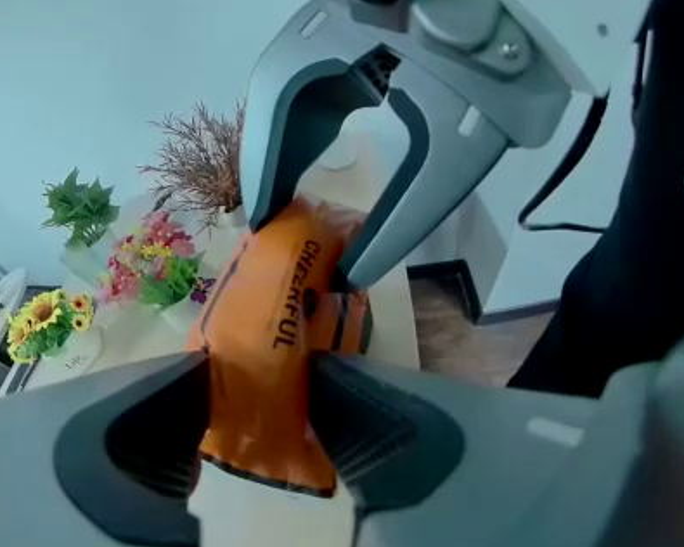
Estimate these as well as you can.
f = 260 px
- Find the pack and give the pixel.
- (271, 343)
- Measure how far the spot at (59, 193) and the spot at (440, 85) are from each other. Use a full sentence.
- Between the spot at (59, 193) and the spot at (440, 85), the distance is 79.4 cm.
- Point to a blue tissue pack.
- I can't see the blue tissue pack here.
